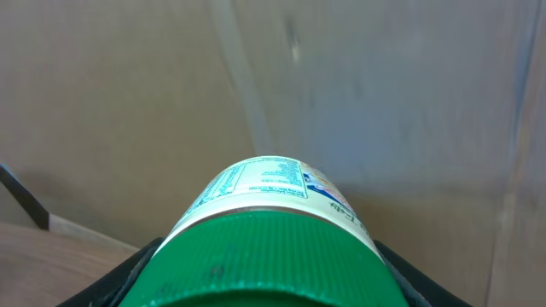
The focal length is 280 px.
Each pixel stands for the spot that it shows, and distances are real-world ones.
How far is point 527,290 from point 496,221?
0.06 meters

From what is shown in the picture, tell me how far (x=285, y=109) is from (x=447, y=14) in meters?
0.09

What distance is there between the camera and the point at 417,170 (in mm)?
160

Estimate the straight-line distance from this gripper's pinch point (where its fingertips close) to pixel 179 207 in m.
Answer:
0.23

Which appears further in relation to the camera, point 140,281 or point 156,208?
point 156,208

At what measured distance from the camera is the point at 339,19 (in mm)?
135

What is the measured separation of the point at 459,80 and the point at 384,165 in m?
0.06

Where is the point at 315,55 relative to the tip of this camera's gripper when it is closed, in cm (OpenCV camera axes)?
(2.4, -8.7, 5.5)

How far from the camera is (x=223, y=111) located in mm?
198

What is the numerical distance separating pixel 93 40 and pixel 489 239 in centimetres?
30.9

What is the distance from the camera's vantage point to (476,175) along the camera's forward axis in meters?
0.15

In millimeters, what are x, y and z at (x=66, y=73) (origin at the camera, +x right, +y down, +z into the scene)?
(-191, -73, 255)

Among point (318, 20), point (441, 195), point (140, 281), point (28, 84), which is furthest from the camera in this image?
point (28, 84)

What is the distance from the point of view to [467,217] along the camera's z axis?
6.39 inches

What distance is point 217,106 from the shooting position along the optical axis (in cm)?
19.7

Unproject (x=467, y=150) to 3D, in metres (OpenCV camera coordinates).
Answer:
(0.102, -0.001, 0.143)

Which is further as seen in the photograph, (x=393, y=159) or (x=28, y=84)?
(x=28, y=84)

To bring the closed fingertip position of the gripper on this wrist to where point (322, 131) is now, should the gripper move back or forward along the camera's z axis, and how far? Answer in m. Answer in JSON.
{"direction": "forward", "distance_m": 0.078}

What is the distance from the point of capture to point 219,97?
192mm

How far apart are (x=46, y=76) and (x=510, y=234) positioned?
0.40 meters

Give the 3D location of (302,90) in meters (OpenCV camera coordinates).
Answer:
(0.019, -0.036, 0.163)

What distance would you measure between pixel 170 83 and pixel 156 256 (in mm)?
162

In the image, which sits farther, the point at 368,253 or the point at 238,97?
the point at 238,97

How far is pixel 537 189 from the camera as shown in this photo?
0.455 ft

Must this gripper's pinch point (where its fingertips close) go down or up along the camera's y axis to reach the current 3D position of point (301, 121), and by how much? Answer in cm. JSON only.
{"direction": "up", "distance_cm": 5.4}

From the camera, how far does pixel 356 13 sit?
0.13 meters

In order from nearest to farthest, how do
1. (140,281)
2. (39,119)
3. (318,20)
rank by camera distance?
(140,281)
(318,20)
(39,119)
